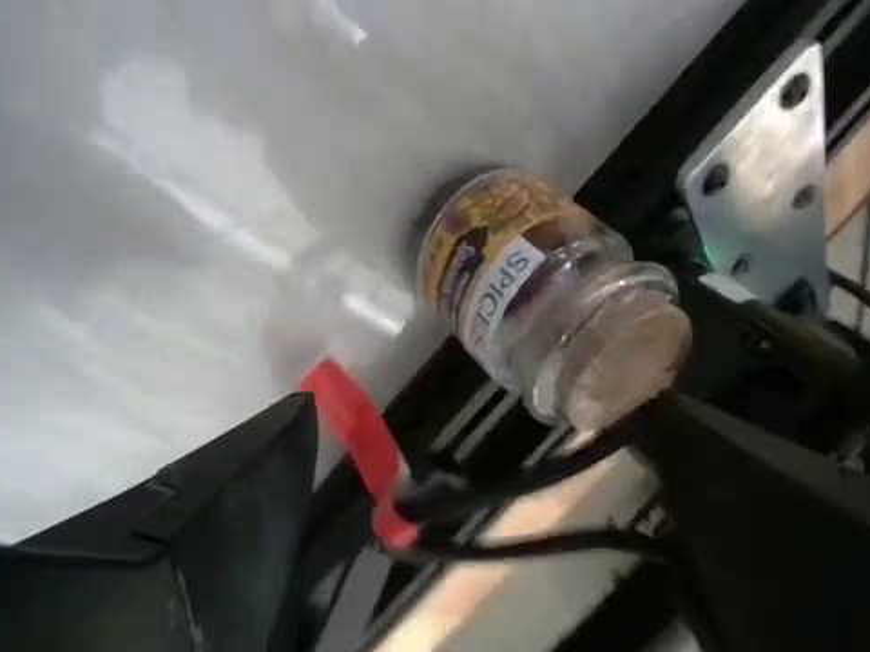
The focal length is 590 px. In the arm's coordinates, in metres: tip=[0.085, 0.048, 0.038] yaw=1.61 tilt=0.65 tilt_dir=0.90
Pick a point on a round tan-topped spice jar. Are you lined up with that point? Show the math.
Round tan-topped spice jar: at (546, 292)
Where the gripper would land if lowered vertically: (384, 279)
Error right in the image ≈ 0.016 m
Error up in the image ≈ 0.016 m, ignoring height (the point only appears below the landing spot because of the viewpoint)
Image right, in the arm's axes = (cos(yaw), sin(yaw)) = (cos(1.61), sin(1.61)) = (-0.039, 0.999)
Image up, in the arm's axes = (-sin(yaw), cos(yaw)) = (-0.999, -0.039)
Move = error right * image right + error up * image up = 0.016 * (-0.039, 0.999) + 0.016 * (-0.999, -0.039) = (-0.017, 0.015) m
Target = tip + move = (0.085, 0.048) + (-0.017, 0.015) = (0.068, 0.063) m
Length of the move = sqrt((-0.017)^2 + 0.015^2) = 0.023 m
Lined up (within 0.02 m)? 0.023 >= 0.02, so no
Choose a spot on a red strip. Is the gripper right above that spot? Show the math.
Red strip: at (357, 444)
Where the gripper would land if lowered vertically: (384, 279)
Error right in the image ≈ -0.020 m
Error up in the image ≈ -0.024 m
Image right, in the arm's axes = (cos(yaw), sin(yaw)) = (cos(1.61), sin(1.61)) = (-0.039, 0.999)
Image up, in the arm's axes = (-sin(yaw), cos(yaw)) = (-0.999, -0.039)
Move = error right * image right + error up * image up = -0.020 * (-0.039, 0.999) + (-0.024) * (-0.999, -0.039) = (0.025, -0.019) m
Target = tip + move = (0.085, 0.048) + (0.025, -0.019) = (0.110, 0.029) m
Length of the move = sqrt(0.025^2 + (-0.019)^2) = 0.031 m
Lined up (within 0.02 m)? 0.031 >= 0.02, so no
